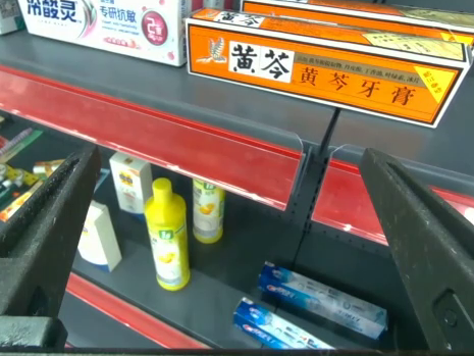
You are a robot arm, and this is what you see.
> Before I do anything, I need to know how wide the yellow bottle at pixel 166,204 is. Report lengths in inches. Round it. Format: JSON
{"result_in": 2}
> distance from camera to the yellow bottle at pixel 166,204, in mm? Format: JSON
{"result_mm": 462}
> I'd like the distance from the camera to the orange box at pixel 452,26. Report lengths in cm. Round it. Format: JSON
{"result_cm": 25}
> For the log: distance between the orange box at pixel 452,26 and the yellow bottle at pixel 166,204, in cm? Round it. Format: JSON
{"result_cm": 35}
